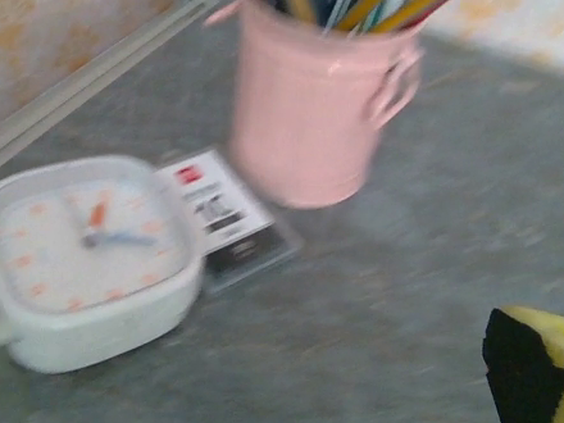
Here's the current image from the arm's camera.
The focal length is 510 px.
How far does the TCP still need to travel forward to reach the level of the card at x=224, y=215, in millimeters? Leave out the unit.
164
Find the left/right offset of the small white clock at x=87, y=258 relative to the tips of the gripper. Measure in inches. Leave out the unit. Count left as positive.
2.6
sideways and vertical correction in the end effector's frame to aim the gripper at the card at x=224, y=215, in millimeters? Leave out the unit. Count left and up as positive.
(6, -81)
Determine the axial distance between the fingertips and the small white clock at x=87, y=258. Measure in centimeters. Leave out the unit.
10.9
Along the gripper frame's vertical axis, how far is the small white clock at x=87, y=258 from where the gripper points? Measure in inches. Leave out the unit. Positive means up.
-2.7
